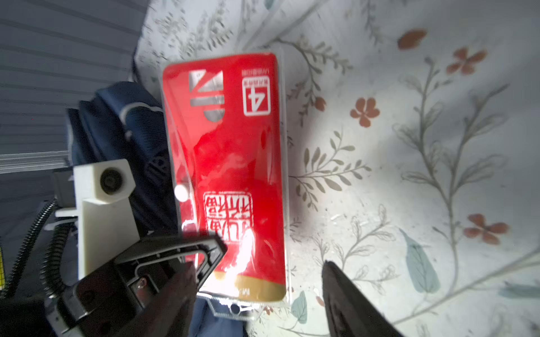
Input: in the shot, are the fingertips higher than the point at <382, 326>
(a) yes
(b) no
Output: (a) yes
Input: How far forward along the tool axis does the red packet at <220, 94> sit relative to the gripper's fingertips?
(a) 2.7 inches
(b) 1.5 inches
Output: (a) 2.7 inches
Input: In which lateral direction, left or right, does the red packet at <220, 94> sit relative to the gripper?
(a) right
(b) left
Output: (b) left
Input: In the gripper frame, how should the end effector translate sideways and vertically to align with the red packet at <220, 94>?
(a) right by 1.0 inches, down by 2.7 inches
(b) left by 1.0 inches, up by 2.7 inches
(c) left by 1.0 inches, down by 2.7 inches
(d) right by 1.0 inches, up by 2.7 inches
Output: (b) left by 1.0 inches, up by 2.7 inches
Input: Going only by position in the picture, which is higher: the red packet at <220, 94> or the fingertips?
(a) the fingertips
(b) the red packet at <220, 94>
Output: (b) the red packet at <220, 94>
